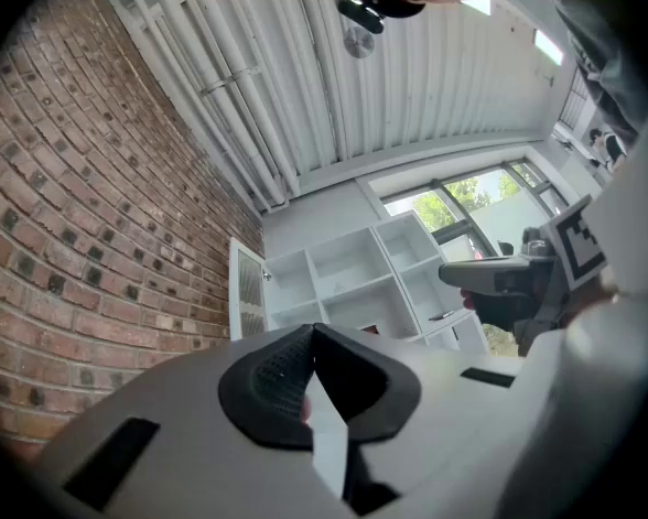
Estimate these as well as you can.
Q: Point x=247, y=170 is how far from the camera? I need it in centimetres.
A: About 111.6 centimetres
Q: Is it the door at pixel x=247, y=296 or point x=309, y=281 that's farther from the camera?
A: Point x=309, y=281
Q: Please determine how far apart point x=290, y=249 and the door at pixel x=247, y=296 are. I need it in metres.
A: About 0.739 metres
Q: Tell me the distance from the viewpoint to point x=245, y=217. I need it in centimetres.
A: About 118.8 centimetres
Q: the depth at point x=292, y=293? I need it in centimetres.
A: About 110.7 centimetres
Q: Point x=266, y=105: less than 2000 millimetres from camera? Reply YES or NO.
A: YES
